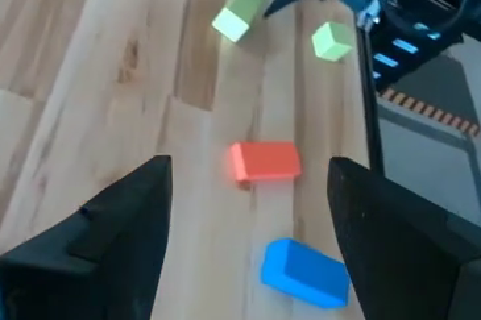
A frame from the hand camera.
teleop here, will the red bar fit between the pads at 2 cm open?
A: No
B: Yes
A

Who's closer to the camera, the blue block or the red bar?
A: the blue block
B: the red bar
A

